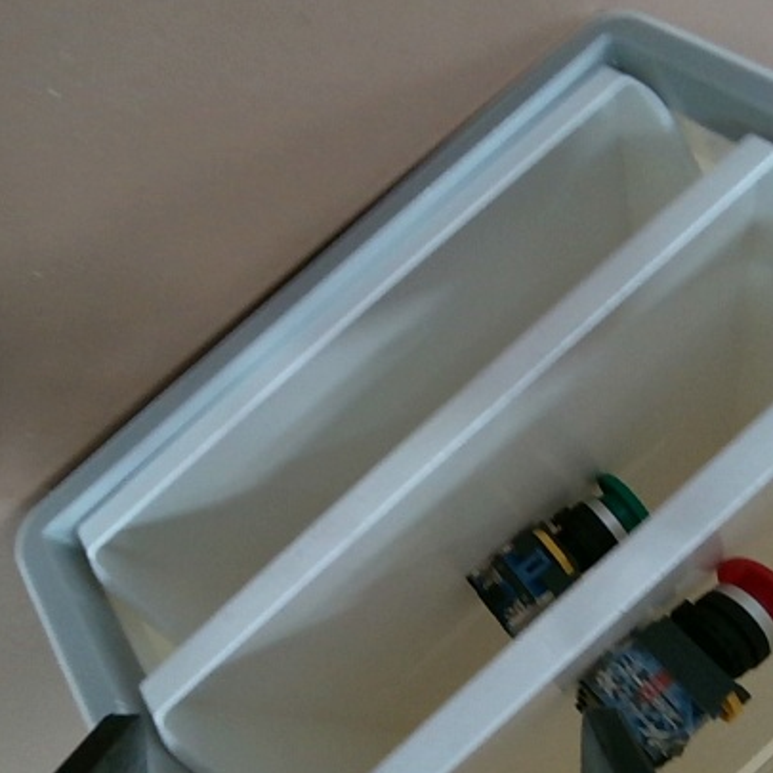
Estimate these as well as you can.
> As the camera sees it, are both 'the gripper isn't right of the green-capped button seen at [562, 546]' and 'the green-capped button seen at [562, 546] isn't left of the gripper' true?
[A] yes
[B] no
[A] yes
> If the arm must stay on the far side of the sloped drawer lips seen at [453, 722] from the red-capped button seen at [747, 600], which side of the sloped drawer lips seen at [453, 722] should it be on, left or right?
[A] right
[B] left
[B] left
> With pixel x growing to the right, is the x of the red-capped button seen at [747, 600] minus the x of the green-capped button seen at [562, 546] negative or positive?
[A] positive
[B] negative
[A] positive
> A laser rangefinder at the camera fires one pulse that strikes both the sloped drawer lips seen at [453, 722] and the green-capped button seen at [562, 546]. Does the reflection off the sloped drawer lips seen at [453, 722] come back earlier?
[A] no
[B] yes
[B] yes
